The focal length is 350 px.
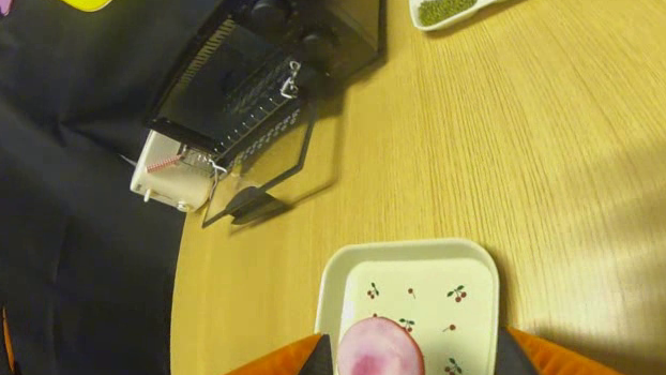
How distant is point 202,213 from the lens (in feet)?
2.070

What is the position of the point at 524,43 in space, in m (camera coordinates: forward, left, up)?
(0.211, -0.139, 0.129)

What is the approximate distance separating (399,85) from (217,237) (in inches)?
14.78

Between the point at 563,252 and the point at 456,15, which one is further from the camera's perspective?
the point at 456,15

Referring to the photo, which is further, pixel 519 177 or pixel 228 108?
pixel 228 108

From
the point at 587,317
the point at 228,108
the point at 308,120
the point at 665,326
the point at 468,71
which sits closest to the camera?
the point at 665,326

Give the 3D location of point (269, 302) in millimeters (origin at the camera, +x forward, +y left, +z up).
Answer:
(332, 70, -132)

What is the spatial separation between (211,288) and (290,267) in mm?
217

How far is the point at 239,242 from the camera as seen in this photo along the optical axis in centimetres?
44.1

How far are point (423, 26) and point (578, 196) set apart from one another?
245 millimetres

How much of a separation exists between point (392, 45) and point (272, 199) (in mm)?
232

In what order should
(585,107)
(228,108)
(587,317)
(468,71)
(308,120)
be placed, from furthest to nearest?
(228,108) > (308,120) > (468,71) > (585,107) > (587,317)

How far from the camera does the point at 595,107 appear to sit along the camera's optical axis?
0.152 meters

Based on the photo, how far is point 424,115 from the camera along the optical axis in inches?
10.46

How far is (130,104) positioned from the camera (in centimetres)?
82.6

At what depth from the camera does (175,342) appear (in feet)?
1.832

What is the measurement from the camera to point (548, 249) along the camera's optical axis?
14.8cm

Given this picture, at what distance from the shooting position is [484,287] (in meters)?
0.163

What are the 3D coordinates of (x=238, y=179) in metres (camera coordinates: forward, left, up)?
(0.470, 0.134, 0.013)

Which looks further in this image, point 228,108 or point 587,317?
point 228,108

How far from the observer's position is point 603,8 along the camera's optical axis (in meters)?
0.162

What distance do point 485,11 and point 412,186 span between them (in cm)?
20.4

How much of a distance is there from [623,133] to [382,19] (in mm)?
358
